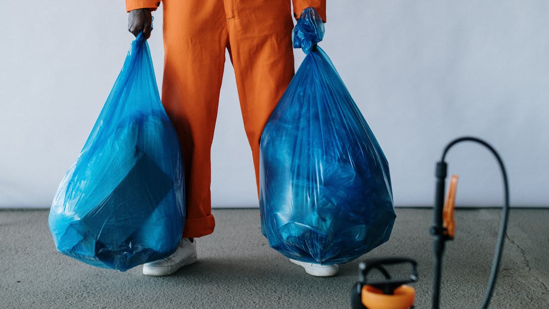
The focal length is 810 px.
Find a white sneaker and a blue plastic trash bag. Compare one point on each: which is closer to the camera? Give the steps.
White sneaker: pixel (172, 260), depth ≈ 280.5 cm
Blue plastic trash bag: pixel (321, 167), depth ≈ 250.2 cm
Depths: 250.2 < 280.5
Answer: blue plastic trash bag
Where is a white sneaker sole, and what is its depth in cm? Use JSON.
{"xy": [167, 268], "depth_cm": 279.8}
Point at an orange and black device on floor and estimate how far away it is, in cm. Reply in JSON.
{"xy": [440, 235], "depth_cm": 188.8}
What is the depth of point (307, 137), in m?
2.57
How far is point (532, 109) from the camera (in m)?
3.66
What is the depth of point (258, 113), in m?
2.79
